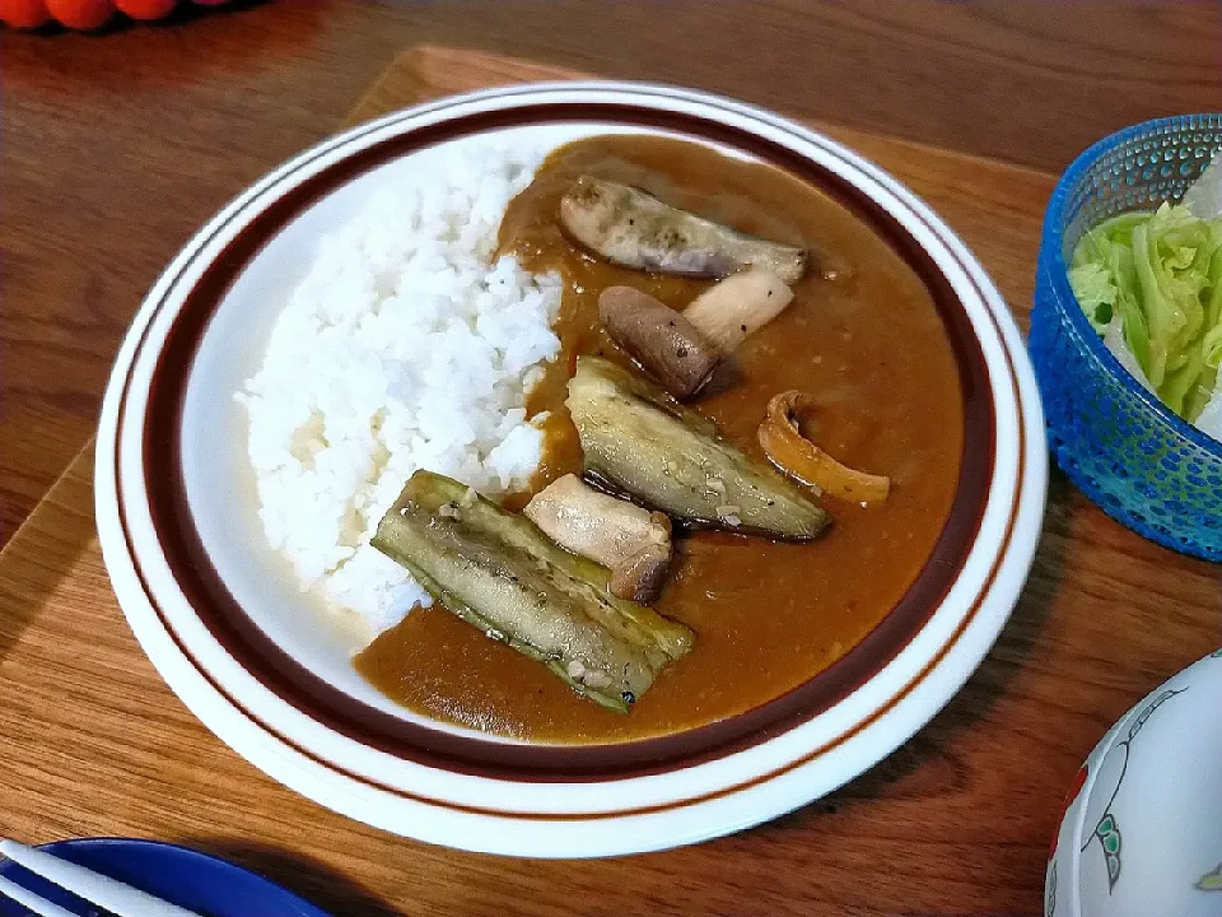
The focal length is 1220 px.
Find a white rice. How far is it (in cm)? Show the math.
Pixel: (397, 373)
Opposite edges: (309, 587), (493, 152)
Apparent size = √((493 - 309)² + (587 - 152)²) = 472 px
Actual size ≈ 14.0 cm
Distance from the camera = focal length · actual size / apparent size = 1220 · 14.0 / 472 = 36.2 cm
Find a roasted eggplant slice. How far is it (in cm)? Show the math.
Pixel: (528, 591)
Opposite edges: (391, 507), (656, 673)
Apparent size = √((656 - 391)² + (673 - 507)²) = 313 px
Actual size ≈ 7.7 cm
Distance from the camera = focal length · actual size / apparent size = 1220 · 7.7 / 313 = 30.0 cm
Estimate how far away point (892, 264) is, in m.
0.368
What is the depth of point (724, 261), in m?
0.368
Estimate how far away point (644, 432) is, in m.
0.325
